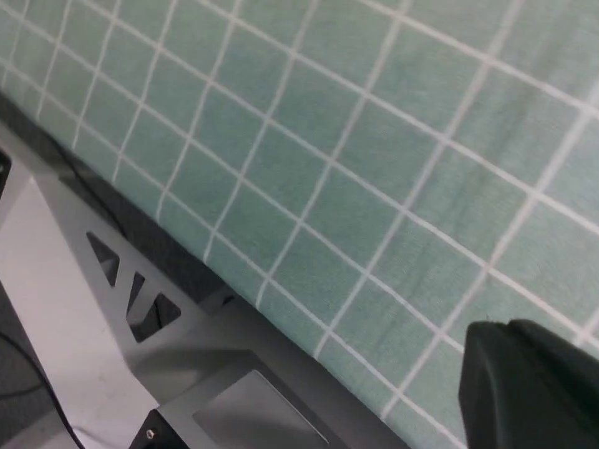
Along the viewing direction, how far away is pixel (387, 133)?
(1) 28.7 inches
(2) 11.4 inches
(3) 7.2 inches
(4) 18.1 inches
(2) 11.4 inches
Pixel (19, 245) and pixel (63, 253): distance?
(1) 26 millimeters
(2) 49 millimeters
(2) 49 millimeters
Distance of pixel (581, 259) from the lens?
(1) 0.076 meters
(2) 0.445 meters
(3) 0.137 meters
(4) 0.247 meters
(4) 0.247 meters
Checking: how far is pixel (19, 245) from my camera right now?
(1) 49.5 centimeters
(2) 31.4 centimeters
(1) 49.5 centimeters
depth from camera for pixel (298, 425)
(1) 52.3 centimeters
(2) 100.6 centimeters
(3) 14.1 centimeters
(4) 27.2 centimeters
(1) 52.3 centimeters
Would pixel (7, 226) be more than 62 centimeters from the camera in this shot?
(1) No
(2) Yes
(1) No
